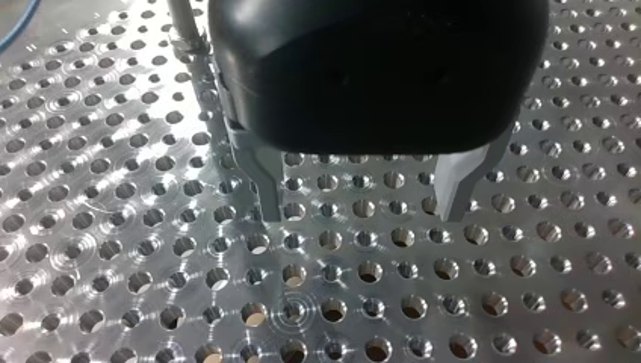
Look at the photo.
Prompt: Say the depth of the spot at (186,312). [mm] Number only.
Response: 164

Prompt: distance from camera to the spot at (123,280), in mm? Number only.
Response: 172

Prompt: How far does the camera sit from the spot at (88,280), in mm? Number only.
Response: 172

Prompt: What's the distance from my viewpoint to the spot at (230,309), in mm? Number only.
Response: 164

